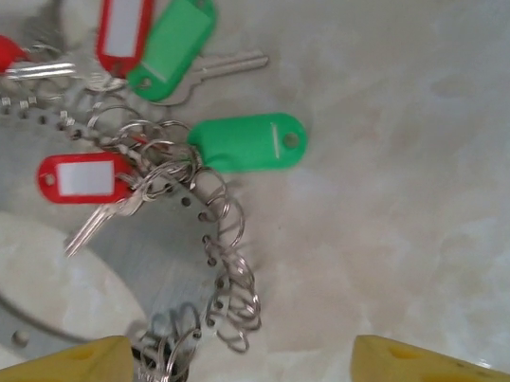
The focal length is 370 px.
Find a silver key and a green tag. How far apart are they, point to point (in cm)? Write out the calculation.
Silver key: at (209, 66), depth ≈ 15.4 cm
Green tag: at (270, 141), depth ≈ 14.5 cm
Gap in the image plane ≈ 4.1 cm
Depth gap = 15.4 − 14.5 = 0.9 cm
Straight-line distance = √(gap in the image plane² + depth gap²) = √(4.1² + 0.9²) = 4.2 cm
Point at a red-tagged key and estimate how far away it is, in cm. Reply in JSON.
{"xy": [127, 11], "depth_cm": 15.8}
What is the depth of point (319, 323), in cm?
15.4
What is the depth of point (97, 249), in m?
0.174
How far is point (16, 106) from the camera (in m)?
0.176
